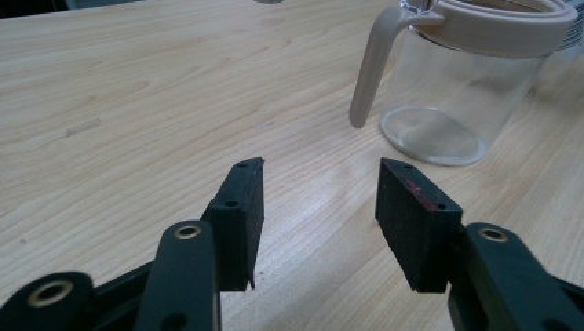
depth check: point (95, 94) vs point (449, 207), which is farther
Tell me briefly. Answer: Looks like point (95, 94).
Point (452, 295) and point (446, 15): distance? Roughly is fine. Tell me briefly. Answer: I get 13cm.
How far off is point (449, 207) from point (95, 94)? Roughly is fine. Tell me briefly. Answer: It comes to 27cm.
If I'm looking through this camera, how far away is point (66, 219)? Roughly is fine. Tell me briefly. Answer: It's about 15cm away.
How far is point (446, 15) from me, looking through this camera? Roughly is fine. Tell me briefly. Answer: The camera is 15cm from point (446, 15).
